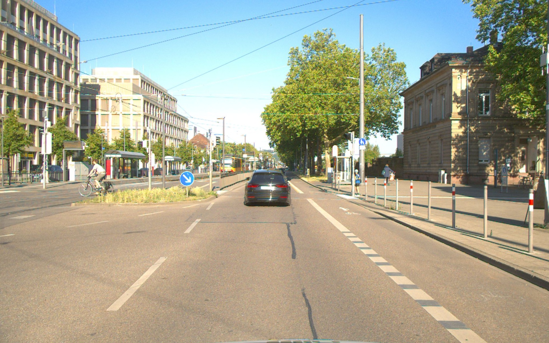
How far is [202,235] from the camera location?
34.9ft

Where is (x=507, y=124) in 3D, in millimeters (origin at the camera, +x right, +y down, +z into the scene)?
(19316, -3559, 38928)

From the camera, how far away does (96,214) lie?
14905 mm

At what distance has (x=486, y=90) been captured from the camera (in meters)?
39.4

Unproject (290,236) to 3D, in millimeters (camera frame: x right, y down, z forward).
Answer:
(257, 1490, 10644)

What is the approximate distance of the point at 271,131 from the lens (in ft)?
211

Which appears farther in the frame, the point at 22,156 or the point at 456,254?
the point at 22,156

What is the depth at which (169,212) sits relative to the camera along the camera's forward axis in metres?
15.6

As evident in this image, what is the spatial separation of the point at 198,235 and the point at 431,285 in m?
5.81

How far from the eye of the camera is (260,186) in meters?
17.7

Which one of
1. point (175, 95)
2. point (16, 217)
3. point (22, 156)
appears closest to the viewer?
point (16, 217)

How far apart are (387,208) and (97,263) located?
12.8m

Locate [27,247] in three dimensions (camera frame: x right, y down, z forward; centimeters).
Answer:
(-488, 145, 896)

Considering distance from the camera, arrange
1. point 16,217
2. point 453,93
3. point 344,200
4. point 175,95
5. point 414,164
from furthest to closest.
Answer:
point 414,164 → point 453,93 → point 175,95 → point 344,200 → point 16,217

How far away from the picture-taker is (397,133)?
207ft

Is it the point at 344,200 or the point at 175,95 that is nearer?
the point at 344,200

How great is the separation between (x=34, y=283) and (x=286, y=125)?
47.9 meters

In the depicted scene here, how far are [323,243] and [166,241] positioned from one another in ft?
11.0

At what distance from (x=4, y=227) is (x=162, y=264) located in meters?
6.36

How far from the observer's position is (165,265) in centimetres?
738

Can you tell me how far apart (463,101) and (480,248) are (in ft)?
108

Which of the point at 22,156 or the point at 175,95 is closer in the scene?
the point at 175,95

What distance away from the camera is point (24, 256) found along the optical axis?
25.9 feet
